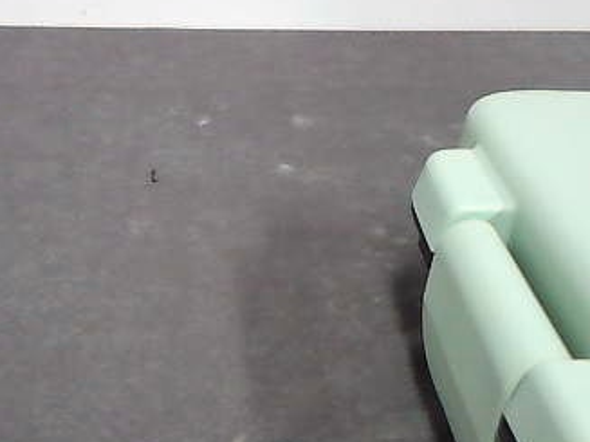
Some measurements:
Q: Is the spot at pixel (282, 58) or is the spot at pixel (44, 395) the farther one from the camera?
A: spot at pixel (282, 58)
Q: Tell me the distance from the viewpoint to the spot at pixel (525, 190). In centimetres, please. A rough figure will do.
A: 28
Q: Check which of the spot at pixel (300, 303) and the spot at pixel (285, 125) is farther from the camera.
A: spot at pixel (285, 125)
